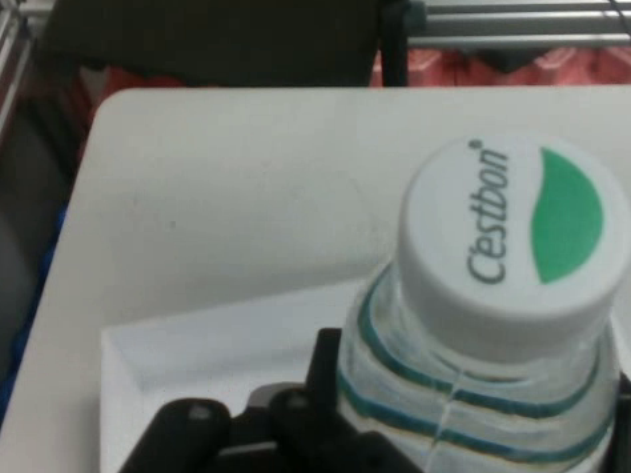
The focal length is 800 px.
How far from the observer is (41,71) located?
32.71 inches

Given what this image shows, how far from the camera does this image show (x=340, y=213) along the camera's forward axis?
2.042 feet

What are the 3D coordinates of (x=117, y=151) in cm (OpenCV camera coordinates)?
(-16.7, -7.2, 68.2)

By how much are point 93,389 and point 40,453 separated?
0.173 ft

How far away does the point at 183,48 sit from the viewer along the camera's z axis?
0.724 metres

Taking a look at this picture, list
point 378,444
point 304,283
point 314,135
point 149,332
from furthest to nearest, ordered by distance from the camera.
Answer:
point 314,135
point 304,283
point 149,332
point 378,444

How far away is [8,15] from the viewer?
0.773 meters

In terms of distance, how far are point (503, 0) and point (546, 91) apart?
0.113 m

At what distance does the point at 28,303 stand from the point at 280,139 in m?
0.327

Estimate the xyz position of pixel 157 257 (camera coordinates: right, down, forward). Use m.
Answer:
(-0.122, 0.016, 0.621)

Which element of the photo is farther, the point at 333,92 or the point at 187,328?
the point at 333,92

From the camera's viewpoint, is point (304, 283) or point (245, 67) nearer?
point (304, 283)

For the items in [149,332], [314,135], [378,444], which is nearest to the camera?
[378,444]

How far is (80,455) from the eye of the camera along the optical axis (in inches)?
21.49

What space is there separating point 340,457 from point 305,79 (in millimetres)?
625

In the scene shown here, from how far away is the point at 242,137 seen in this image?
26.50 inches

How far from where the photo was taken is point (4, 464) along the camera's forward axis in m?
0.550

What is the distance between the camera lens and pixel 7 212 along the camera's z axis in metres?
0.780

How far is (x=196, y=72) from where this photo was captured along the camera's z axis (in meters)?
0.715

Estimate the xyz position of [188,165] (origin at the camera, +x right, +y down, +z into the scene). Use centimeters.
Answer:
(-10.5, -5.9, 66.5)

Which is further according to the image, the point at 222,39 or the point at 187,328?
the point at 222,39

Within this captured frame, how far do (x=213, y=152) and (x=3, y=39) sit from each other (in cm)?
25.9

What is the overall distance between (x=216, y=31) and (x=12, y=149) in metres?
0.243
